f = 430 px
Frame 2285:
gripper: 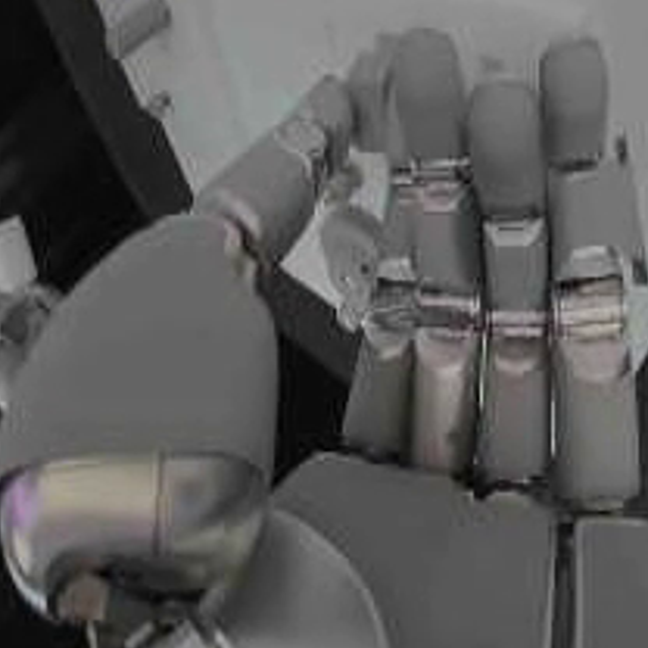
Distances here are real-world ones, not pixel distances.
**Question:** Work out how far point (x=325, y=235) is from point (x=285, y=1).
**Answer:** 10.5 cm

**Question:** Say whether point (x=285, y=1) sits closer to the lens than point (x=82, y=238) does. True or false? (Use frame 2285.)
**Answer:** true

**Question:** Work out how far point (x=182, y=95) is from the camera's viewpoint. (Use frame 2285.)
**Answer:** 25.0 cm

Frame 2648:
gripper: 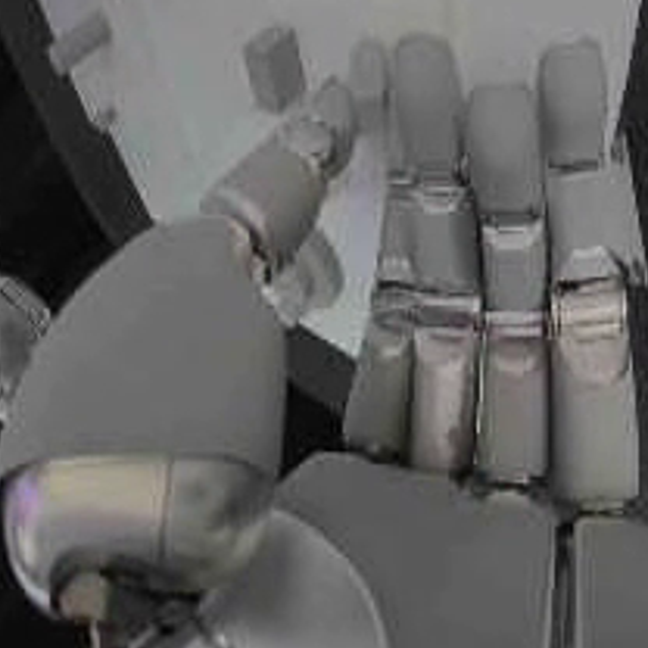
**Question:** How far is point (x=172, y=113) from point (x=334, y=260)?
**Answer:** 12.4 cm

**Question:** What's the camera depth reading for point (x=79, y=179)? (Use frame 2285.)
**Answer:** 111.8 cm

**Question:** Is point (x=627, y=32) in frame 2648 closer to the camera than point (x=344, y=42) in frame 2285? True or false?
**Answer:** true

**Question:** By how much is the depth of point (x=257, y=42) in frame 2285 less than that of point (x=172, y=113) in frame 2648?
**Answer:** 5.7 cm

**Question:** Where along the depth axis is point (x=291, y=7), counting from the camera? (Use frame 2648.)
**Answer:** 12.5 cm

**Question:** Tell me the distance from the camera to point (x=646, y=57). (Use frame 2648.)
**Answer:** 8.1 cm

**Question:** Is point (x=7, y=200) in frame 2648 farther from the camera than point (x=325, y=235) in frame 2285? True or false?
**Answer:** true

